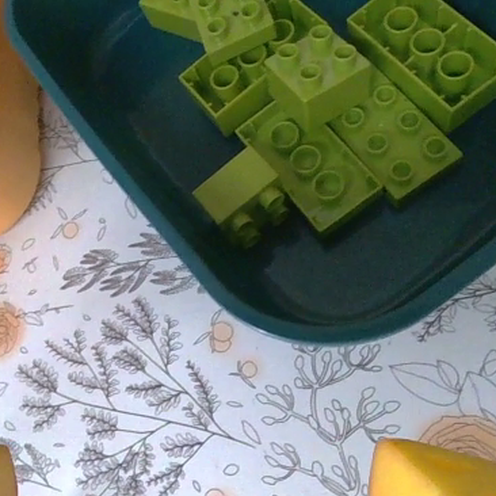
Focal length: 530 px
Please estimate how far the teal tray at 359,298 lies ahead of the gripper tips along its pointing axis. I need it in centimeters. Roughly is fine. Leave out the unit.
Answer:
12
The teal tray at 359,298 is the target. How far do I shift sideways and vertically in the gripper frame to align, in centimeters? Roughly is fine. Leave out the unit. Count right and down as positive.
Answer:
7, 3
